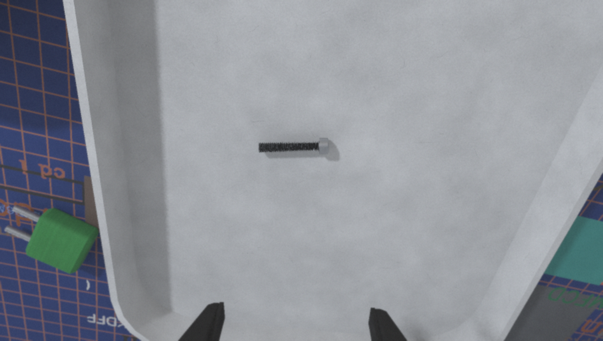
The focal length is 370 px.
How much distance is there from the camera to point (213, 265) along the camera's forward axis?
256mm

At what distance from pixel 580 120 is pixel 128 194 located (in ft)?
0.861

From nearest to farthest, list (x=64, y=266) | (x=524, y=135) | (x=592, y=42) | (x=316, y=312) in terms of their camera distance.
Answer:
(x=592, y=42) < (x=524, y=135) < (x=64, y=266) < (x=316, y=312)

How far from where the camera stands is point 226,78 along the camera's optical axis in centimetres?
19.5

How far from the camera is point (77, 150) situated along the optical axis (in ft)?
0.718

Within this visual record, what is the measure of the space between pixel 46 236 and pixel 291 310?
0.171 metres

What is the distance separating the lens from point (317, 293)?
0.268 meters

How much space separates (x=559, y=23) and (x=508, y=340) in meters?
0.240

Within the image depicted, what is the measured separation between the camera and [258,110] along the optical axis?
20.3 centimetres

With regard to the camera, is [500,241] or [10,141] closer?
[10,141]

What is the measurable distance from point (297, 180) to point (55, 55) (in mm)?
146

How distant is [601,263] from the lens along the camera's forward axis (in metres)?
0.256

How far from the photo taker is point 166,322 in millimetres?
268

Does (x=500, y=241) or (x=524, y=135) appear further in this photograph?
(x=500, y=241)

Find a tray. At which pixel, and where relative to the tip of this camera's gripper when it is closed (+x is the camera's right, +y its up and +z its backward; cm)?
[396, 186], offset (5.9, 3.4, -11.1)

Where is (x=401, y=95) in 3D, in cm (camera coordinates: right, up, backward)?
(5.3, 4.0, -19.8)

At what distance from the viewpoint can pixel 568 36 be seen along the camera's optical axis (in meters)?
0.183

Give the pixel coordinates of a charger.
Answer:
(57, 238)

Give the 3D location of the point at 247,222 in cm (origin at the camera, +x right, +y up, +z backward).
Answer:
(-3.5, -3.3, -23.9)

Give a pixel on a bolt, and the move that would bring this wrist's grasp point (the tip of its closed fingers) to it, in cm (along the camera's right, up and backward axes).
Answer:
(295,146), offset (-0.2, 5.7, -9.2)
